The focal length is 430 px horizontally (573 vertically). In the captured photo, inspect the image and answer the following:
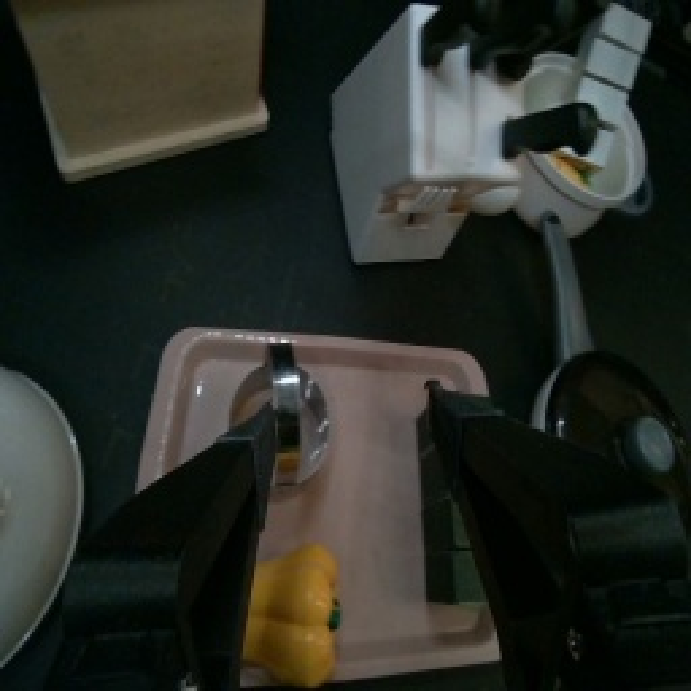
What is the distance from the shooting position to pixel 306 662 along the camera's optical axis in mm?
198

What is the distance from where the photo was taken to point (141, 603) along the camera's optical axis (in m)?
0.069

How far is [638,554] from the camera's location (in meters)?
0.072

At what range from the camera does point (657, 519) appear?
0.238 ft

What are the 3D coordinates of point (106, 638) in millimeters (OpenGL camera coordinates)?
(-40, -36, -69)

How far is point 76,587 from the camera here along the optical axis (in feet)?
0.227

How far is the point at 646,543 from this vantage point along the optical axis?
0.236ft

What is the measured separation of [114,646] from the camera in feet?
0.225

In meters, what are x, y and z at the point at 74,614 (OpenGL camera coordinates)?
(-0.045, -0.033, -0.068)

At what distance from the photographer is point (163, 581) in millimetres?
69
